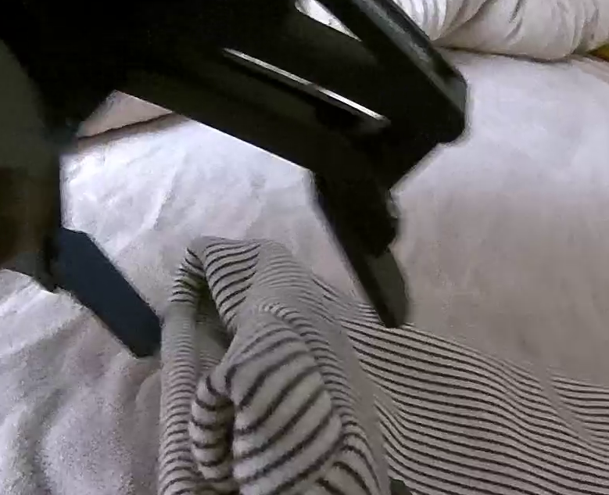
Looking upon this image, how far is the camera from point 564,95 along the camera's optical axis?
64.5cm

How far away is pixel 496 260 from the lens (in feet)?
1.033

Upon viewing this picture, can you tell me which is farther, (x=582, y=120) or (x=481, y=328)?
(x=582, y=120)

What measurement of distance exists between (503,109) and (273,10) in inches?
18.03

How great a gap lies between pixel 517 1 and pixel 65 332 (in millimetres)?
733

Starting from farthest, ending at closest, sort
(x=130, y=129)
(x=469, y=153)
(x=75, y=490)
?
(x=469, y=153) → (x=130, y=129) → (x=75, y=490)

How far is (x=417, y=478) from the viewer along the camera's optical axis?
164 millimetres

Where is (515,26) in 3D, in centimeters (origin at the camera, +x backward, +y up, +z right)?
(-72.2, 31.9, 28.5)

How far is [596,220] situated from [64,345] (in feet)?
1.189

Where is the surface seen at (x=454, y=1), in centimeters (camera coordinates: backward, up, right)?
(-57.5, 27.4, 15.9)

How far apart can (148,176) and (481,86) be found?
1.338 ft

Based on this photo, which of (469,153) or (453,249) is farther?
(469,153)

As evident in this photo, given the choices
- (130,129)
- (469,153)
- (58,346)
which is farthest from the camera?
(469,153)

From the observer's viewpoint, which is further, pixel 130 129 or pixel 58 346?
pixel 130 129

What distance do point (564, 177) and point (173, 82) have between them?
1.246 feet

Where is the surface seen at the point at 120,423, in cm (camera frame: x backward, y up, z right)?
(-18.7, -6.0, -6.5)

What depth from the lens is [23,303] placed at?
0.732 ft

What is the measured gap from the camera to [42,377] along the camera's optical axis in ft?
0.641

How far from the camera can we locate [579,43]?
85.3 centimetres

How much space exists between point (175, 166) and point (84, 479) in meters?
0.198

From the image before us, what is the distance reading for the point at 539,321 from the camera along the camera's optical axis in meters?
0.276

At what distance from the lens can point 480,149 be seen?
440 mm

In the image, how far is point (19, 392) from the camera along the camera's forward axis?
0.619 ft
